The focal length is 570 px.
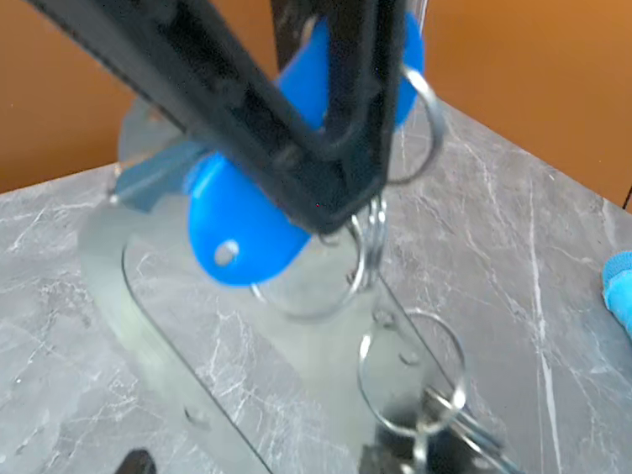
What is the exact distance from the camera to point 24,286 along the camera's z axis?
1.557 ft

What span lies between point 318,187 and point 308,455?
34.3 centimetres

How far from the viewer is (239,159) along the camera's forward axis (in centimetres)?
7.0

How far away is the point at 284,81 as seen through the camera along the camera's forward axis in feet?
0.260

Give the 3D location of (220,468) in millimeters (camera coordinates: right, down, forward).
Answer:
(-64, 136, 383)

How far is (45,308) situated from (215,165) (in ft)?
1.459

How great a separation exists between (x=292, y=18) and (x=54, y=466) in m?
0.372

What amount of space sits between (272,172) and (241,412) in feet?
1.192

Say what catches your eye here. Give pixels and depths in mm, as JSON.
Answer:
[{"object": "light keys", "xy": [243, 223], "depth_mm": 80}]

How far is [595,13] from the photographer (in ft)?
1.910

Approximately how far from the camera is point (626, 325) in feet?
1.584

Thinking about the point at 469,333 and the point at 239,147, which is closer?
the point at 239,147

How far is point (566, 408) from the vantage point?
44.4 cm

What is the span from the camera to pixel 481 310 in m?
0.506

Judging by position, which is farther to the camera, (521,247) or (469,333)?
(521,247)

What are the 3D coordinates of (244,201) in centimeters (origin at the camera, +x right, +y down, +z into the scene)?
(-1.0, -0.5, 7.8)

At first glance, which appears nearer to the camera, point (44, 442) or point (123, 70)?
point (123, 70)

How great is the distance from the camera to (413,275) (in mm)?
530
